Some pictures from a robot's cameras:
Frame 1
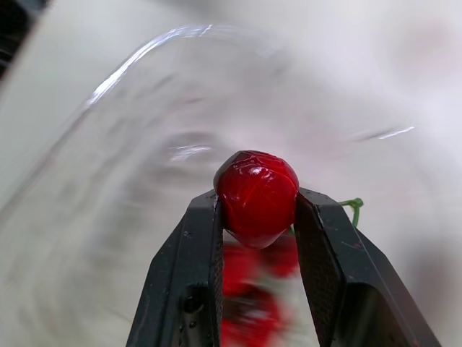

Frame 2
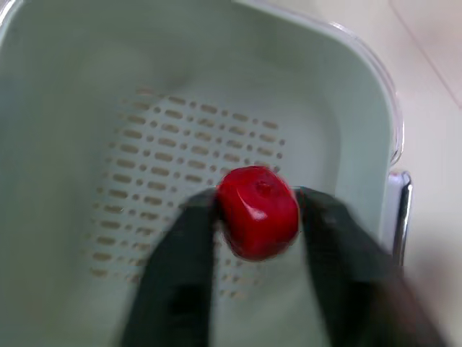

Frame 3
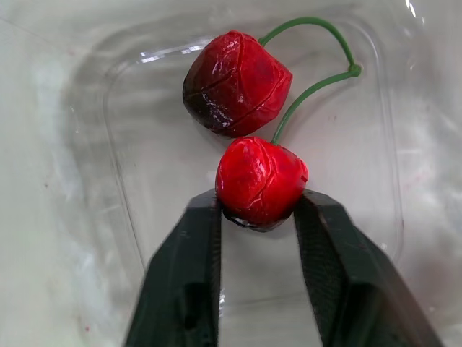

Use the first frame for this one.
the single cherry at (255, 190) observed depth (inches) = 3.2
